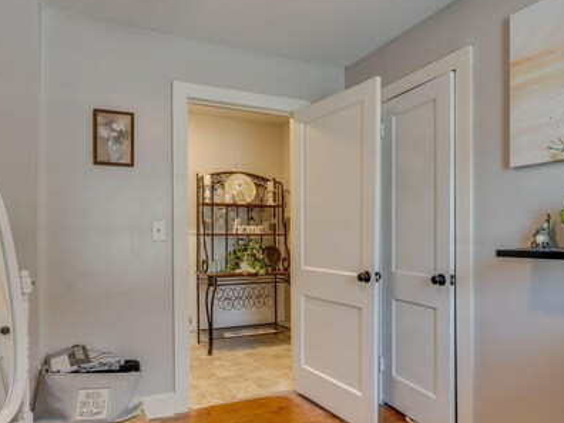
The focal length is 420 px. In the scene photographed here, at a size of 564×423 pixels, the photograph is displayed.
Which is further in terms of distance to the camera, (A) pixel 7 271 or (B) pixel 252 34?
(B) pixel 252 34

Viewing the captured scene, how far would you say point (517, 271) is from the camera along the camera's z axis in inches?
74.4

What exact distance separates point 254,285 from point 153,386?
7.77 ft

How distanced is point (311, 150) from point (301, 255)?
0.71 m

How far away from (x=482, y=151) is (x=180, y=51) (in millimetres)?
1831

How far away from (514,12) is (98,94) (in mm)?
2149

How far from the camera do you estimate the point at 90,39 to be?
2.40 meters

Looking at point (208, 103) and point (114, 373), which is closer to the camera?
point (114, 373)

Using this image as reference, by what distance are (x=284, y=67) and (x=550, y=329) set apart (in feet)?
7.25

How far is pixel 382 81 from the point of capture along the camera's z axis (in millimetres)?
2757

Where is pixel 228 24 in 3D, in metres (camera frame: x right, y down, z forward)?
(-0.32, -1.08, 2.49)

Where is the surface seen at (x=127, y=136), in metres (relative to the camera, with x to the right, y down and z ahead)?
(-0.91, -0.44, 2.44)

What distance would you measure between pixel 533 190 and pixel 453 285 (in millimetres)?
600

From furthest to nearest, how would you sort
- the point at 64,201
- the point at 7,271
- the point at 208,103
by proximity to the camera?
the point at 208,103
the point at 64,201
the point at 7,271

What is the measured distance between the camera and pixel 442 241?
2215mm

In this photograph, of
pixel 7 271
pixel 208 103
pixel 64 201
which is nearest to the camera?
pixel 7 271

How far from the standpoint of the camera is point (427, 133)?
2353 millimetres

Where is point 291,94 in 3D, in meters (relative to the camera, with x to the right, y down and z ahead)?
(0.06, -0.81, 2.98)

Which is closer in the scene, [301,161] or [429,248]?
[429,248]

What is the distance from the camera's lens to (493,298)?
1.98 m

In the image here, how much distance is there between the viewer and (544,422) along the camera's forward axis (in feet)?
5.73

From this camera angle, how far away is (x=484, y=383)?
6.59 ft

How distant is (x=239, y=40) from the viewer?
106 inches
